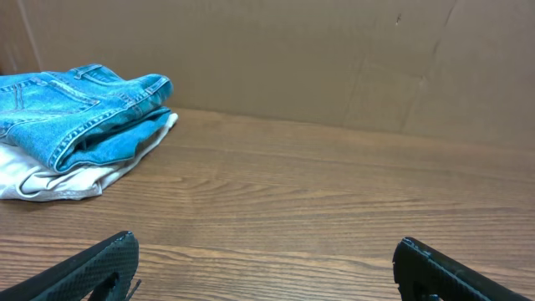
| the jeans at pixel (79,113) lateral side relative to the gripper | left |
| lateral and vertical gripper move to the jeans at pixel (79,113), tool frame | 251 millimeters to the left; 40 millimeters down |
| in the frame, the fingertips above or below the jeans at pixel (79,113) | below |
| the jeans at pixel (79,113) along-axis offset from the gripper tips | 272 millimeters |
